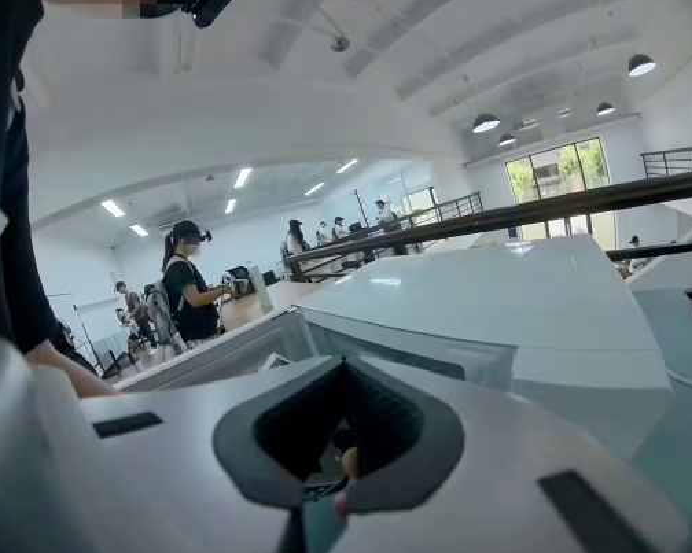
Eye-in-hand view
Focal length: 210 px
<question>Could you tell me how far apart the point at (393, 191) and the point at (429, 198) really are? Round it. Reply in plain English.</question>
<answer>It's about 0.9 metres.</answer>
<question>Along the viewing direction, how far away is the point at (350, 206)? Round it. Reply in plain English.</question>
<answer>Maybe 5.3 metres.</answer>
<question>How far is it from the point at (173, 124) over to the point at (350, 206)? Round it. Reply in plain English.</question>
<answer>Roughly 4.3 metres.</answer>
<question>Estimate the distance between the camera and the point at (173, 124). Round it. Reply in plain English.</question>
<answer>About 1.5 metres from the camera.</answer>
<question>please estimate depth for the point at (352, 89)
Round it. Reply in plain English.</question>
<answer>Depth: 2.9 metres.</answer>
<question>Measure the point at (352, 89) to the point at (431, 121), straight line. Round it. Reply in plain English.</question>
<answer>They're about 2.9 metres apart.</answer>
<question>How do the point at (464, 174) and the point at (431, 121) compare, which is closer to the camera? Reply in plain English.</question>
<answer>The point at (431, 121) is closer to the camera.</answer>
